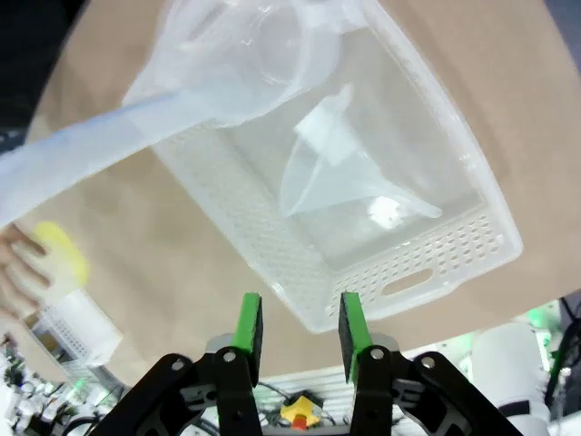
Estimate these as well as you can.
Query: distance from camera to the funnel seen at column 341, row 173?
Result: About 31.0 cm
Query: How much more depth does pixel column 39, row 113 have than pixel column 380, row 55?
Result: About 16.4 cm
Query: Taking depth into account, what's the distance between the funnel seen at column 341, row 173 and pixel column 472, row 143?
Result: About 13.9 cm
